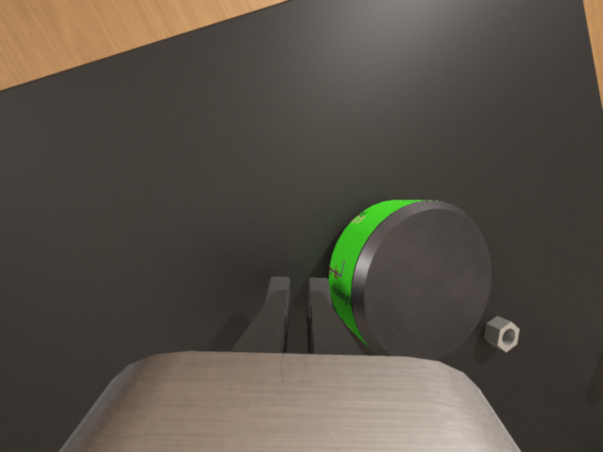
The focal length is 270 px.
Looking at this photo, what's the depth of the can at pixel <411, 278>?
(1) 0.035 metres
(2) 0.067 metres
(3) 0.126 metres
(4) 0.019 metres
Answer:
3
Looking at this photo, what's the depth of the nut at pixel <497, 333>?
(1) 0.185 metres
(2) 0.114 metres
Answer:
1
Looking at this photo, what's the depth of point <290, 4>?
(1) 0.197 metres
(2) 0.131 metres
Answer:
2
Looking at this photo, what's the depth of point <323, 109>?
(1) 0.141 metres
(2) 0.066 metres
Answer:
1
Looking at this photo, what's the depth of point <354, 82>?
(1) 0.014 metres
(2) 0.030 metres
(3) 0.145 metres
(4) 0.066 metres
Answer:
3
